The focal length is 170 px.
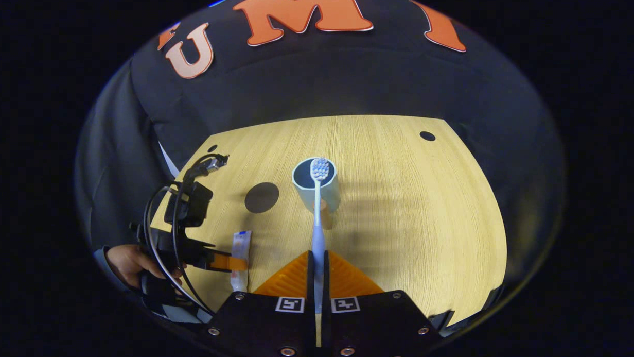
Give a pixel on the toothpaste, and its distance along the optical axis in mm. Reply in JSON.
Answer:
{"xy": [243, 253], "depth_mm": 265}

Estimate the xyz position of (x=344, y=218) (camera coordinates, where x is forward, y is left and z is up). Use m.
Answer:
(0.308, -0.054, -0.088)

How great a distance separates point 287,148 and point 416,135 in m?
0.414

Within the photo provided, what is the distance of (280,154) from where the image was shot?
486 mm

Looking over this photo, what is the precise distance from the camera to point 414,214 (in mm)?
279

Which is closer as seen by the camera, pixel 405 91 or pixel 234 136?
pixel 405 91

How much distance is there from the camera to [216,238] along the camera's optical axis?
0.315 metres

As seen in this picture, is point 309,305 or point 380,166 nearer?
point 309,305

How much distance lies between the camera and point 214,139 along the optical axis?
0.697 m

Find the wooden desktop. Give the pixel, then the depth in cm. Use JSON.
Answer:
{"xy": [422, 226], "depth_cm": 25.8}

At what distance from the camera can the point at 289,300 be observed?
64 mm

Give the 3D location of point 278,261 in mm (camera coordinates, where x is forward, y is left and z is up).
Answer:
(265, 72, -175)

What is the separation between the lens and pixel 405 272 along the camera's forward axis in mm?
207

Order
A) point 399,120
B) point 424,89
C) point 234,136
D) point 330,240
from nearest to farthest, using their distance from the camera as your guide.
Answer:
1. point 330,240
2. point 424,89
3. point 399,120
4. point 234,136

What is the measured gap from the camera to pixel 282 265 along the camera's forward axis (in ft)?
0.847

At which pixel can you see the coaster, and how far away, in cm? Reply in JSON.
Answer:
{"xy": [261, 197], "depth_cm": 38.2}

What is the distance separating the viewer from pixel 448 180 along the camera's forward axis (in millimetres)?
310

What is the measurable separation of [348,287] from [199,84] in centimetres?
77.5

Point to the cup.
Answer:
[324, 194]

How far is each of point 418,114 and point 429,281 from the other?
0.552 meters

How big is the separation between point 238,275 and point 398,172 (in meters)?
0.424

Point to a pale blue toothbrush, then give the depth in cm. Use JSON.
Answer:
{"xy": [318, 231], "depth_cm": 14.7}
